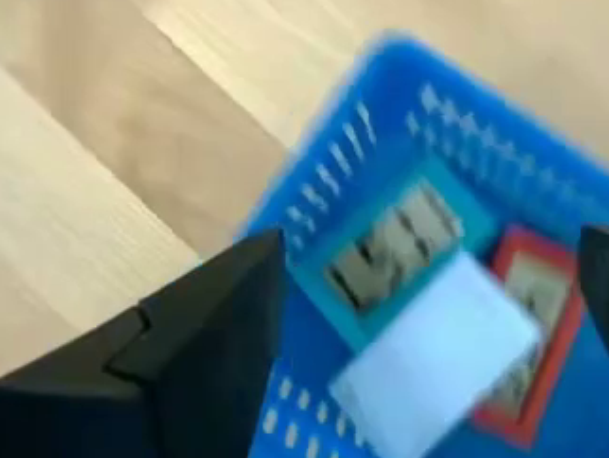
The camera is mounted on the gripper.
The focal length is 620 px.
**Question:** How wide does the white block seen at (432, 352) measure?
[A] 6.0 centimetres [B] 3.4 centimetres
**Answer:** B

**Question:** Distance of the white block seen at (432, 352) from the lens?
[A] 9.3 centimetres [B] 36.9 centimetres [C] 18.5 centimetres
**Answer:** C

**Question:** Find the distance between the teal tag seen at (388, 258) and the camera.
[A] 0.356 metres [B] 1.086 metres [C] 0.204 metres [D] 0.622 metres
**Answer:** C

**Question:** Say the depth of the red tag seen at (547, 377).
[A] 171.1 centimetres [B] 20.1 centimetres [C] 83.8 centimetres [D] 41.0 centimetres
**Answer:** B

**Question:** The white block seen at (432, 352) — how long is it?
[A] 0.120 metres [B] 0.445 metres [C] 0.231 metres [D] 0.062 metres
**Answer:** D

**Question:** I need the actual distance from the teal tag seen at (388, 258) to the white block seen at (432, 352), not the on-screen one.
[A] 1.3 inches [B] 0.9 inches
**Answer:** A

